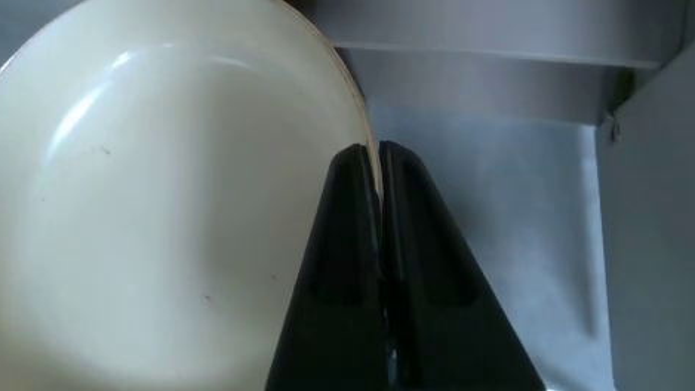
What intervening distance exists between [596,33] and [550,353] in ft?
1.970

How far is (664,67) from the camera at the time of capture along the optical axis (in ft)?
1.549

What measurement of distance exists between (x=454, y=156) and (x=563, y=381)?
1.454ft

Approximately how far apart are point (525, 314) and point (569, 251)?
0.140 meters

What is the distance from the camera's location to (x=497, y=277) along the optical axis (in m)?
0.902

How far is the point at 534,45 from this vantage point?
518mm

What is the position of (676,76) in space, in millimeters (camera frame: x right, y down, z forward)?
(295, -107, 434)

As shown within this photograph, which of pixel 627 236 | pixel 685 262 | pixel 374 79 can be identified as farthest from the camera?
pixel 374 79

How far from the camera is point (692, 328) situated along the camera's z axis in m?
0.409

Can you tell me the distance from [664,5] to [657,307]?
11.98 inches

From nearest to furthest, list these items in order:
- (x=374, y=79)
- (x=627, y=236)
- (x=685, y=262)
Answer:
(x=685, y=262) → (x=627, y=236) → (x=374, y=79)

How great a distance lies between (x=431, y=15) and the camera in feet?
1.821

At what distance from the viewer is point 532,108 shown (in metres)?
0.755

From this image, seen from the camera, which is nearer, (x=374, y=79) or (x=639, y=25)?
(x=639, y=25)

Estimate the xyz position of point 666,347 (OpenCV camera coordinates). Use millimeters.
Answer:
(306, 145, 477)

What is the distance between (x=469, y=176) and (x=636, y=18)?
449 millimetres

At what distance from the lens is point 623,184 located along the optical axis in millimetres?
607

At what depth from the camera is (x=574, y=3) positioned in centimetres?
51.0

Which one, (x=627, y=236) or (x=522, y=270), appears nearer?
(x=627, y=236)

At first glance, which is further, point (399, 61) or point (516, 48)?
point (399, 61)

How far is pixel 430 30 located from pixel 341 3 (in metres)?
0.118

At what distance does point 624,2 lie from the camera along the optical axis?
1.623 feet

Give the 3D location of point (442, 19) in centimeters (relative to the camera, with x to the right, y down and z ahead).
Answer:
(10.9, -20.2, 55.1)
